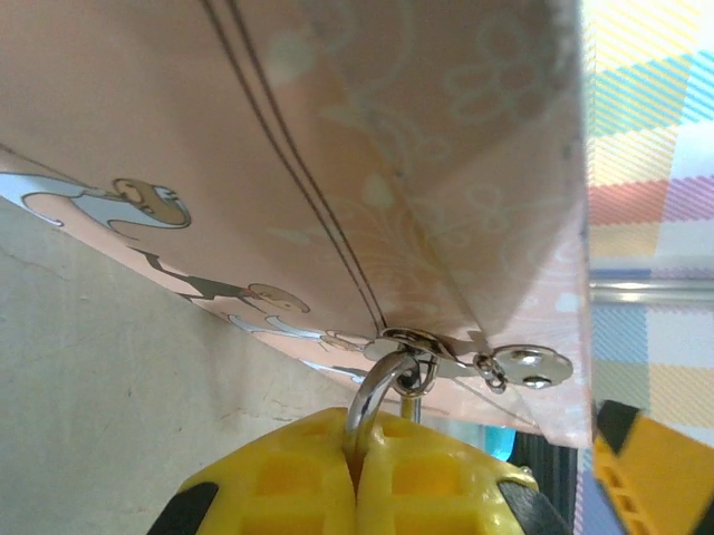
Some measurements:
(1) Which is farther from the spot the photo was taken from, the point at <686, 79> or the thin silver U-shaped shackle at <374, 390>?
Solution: the point at <686, 79>
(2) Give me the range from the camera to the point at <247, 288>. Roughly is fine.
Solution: 9 cm from the camera.
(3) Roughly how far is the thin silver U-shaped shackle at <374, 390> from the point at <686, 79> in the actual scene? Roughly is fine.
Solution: Just about 50 cm.
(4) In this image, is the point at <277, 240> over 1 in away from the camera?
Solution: yes
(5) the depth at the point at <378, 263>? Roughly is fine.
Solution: Somewhere near 7 cm.
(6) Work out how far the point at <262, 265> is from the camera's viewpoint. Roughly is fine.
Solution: It's about 8 cm away.
